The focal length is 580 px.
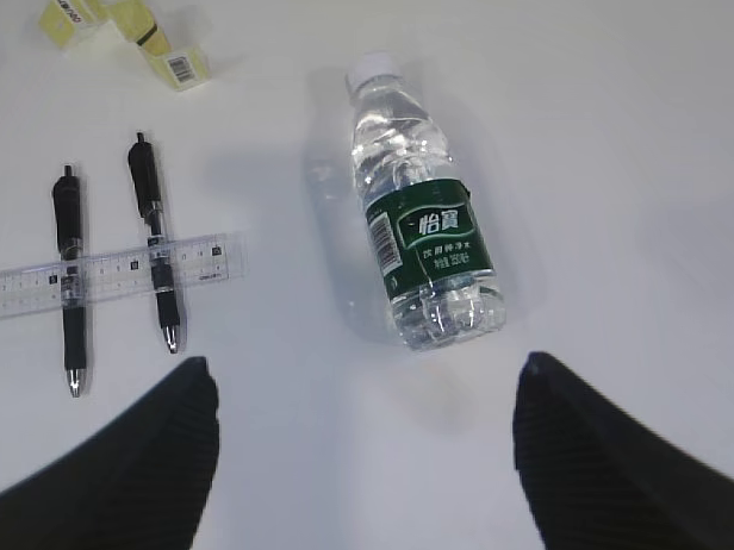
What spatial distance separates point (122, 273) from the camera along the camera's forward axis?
359mm

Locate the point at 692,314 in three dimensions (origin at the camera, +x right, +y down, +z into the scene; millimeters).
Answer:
(188, 23, 342)

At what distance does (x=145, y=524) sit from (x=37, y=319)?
325 mm

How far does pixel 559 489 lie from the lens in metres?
0.098

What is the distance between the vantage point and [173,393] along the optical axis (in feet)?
0.324

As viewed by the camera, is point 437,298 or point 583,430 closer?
point 583,430

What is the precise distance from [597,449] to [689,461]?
0.012 metres

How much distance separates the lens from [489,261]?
0.311 meters

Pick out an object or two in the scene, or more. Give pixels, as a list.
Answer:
- clear ruler (104,275)
- water bottle (420,236)

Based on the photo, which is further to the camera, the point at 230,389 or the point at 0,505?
the point at 230,389

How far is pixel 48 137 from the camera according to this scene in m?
0.390

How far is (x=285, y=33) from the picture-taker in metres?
0.399

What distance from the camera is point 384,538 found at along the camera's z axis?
0.326 metres

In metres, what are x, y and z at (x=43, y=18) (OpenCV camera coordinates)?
(-0.209, -0.166, 0.375)

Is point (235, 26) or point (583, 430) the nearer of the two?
point (583, 430)

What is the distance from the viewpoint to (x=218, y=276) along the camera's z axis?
0.357 meters

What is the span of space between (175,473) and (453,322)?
212 mm

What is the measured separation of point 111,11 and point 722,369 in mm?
431
